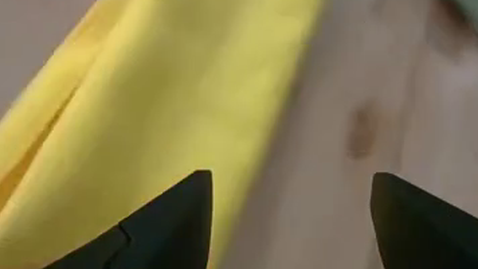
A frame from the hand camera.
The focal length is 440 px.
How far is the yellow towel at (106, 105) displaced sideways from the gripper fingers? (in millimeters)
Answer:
left: 69 millimeters
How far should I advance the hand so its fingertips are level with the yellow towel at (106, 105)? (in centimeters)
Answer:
5.9 centimeters
